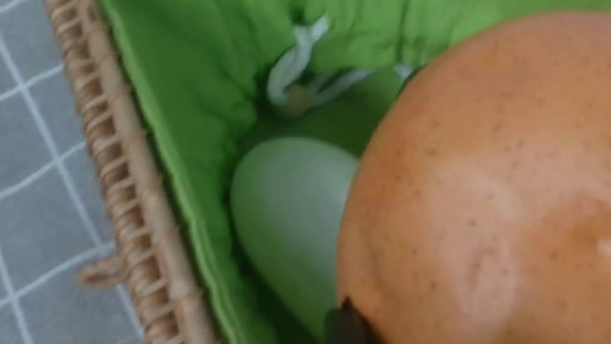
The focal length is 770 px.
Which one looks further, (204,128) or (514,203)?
(204,128)

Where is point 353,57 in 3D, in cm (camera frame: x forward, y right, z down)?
(31.6, 2.0, -4.6)

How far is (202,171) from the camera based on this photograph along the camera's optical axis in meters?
0.28

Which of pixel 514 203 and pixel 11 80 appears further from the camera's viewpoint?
pixel 11 80

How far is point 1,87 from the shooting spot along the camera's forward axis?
0.36 m

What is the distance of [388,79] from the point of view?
12.61 inches

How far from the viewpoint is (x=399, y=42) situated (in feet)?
1.02

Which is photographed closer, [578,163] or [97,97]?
[578,163]

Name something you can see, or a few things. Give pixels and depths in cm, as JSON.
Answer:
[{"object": "potato", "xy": [562, 199], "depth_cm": 9.8}, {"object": "radish", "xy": [289, 217], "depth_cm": 26.4}]

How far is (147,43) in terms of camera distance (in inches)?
9.71

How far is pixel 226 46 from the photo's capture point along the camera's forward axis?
28.9 cm

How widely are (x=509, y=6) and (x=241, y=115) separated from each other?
0.11m

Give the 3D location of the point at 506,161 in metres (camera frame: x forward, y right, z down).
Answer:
(0.101, 0.026, -0.001)

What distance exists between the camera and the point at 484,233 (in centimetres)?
10.1

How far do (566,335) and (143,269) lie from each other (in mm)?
118

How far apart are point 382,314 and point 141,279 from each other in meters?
0.10

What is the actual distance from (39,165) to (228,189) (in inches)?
3.88

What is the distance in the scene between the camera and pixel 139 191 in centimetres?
19.5
